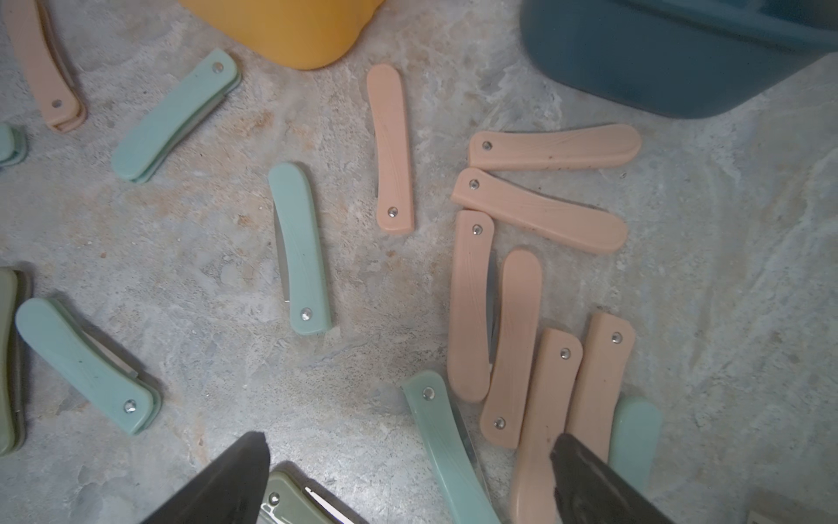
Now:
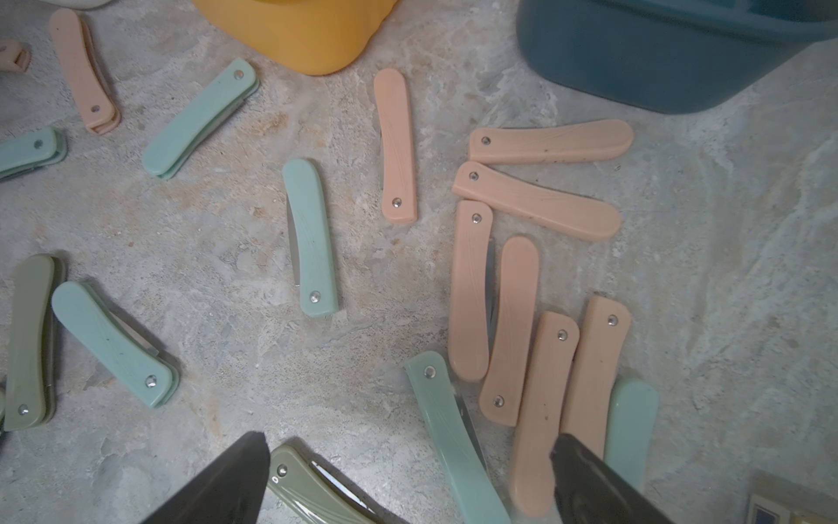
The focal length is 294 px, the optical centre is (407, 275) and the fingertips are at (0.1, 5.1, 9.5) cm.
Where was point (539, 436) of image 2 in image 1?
[541, 457]
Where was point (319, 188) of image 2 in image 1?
[309, 195]
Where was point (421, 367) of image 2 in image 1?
[419, 388]
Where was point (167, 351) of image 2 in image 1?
[147, 372]
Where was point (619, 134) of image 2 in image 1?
[625, 140]
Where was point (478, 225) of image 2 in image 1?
[478, 237]
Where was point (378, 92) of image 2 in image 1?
[371, 90]
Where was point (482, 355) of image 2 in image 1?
[483, 375]
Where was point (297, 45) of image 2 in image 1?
[282, 37]
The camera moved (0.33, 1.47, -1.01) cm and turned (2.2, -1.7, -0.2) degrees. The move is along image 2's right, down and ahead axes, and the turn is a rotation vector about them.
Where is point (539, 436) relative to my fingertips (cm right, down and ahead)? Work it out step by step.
Same point in image 1: (541, 457)
Lens distortion: small
Corrected for the turn = (541, 457) rotated by (-2.2, 1.7, 0.2) degrees = (555, 476)
Parallax in y = 476 - 436 = 40 px
Pixels from centre = 476 - 275 = 201 px
Depth = (focal length * move down - pixels from centre * move ahead) / parallax = (294 * 1.47 - 201 * (-1.01)) / 40 = (432.18 - (-203.01)) / 40 = 635.19 / 40 = 15.9 cm
Right of the camera: about 7.2 cm
Down from the camera: about 8.1 cm
From the fingertips = (right, down, depth) - fingertips = (7.2, 8.1, 15.9) - (0.1, 5.1, 9.5) = (7.1, 3.0, 6.4) cm
Is that point where the fingertips would close? no
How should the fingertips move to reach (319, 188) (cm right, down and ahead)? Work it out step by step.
Same point in image 1: (309, 195)
Lens distortion: small
Corrected for the turn = (309, 195) rotated by (-2.2, 1.7, 0.2) degrees = (320, 207)
Parallax in y = 207 - 188 = 19 px
Pixels from centre = 207 - 275 = -68 px
Depth = (focal length * move down - pixels from centre * move ahead) / parallax = (294 * 1.47 - (-68) * (-1.01)) / 19 = (432.18 - 68.68) / 19 = 363.5 / 19 = 19.1 cm
Right of the camera: about -5.7 cm
Down from the camera: about -5.3 cm
From the fingertips = (right, down, depth) - fingertips = (-5.7, -5.3, 19.1) - (0.1, 5.1, 9.5) = (-5.8, -10.4, 9.6) cm
Is that point where the fingertips would close? no
